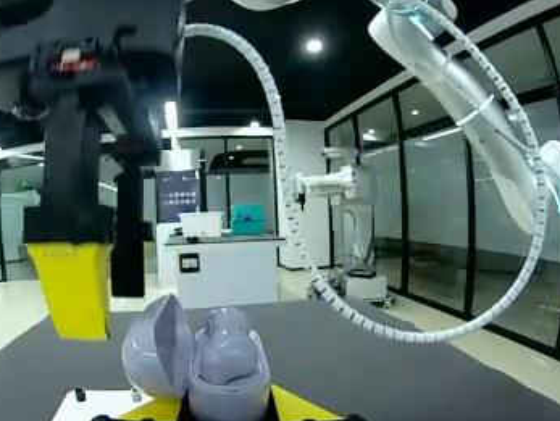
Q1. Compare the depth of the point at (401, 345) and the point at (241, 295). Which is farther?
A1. The point at (241, 295).

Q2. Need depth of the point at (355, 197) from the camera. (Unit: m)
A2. 3.15 metres.

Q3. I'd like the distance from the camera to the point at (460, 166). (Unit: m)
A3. 2.65 metres.

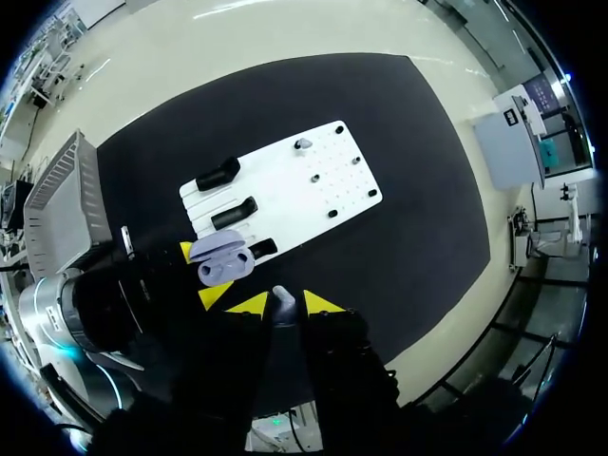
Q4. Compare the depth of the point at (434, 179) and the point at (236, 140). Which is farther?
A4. The point at (434, 179).

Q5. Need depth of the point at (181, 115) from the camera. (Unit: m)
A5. 0.28 metres.

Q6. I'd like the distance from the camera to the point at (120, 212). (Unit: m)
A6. 0.26 metres.

